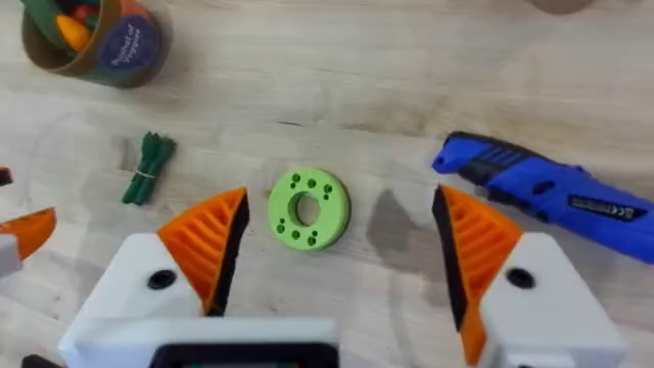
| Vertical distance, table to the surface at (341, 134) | 0.0 inches. |
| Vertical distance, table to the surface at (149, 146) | 1.1 inches. |
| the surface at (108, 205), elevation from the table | 0.0 inches. |
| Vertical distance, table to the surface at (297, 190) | 0.9 inches. |
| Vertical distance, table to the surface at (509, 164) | 1.9 inches. |
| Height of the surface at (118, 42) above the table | 2.7 inches. |
